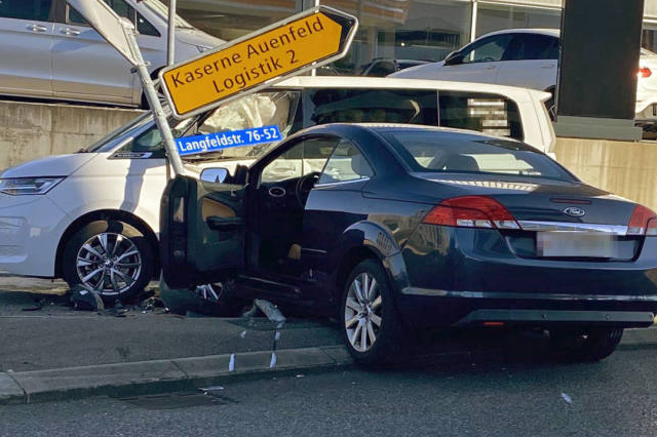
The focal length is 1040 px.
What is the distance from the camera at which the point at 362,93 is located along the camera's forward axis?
9.23m

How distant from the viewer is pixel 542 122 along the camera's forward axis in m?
9.56

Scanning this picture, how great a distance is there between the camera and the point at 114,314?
7.76 m

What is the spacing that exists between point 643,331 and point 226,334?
2.98 metres

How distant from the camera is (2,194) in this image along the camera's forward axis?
8.28 metres

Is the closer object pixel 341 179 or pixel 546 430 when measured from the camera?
pixel 546 430

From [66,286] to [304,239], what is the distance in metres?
3.65

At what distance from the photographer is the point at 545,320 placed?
559 centimetres

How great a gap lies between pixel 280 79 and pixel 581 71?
5881mm

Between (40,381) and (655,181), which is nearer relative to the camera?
(40,381)

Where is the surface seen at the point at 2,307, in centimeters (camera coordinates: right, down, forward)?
(-257, 70, 816)

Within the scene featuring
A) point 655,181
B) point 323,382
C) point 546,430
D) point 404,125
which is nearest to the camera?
point 546,430

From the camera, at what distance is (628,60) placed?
1281 cm

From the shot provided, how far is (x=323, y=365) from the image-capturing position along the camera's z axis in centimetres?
610

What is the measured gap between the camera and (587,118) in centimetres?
1273

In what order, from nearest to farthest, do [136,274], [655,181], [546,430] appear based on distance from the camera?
[546,430] < [136,274] < [655,181]

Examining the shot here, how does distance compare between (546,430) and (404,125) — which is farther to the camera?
(404,125)

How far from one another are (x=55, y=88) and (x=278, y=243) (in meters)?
7.02

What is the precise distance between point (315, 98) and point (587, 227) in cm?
390

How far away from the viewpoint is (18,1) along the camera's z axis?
13.1 metres

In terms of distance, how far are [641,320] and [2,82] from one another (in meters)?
9.65

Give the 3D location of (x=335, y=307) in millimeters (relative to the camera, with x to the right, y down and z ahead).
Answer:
(41, 552, 6457)

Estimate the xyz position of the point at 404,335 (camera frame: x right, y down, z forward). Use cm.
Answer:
(43, 66, 585)
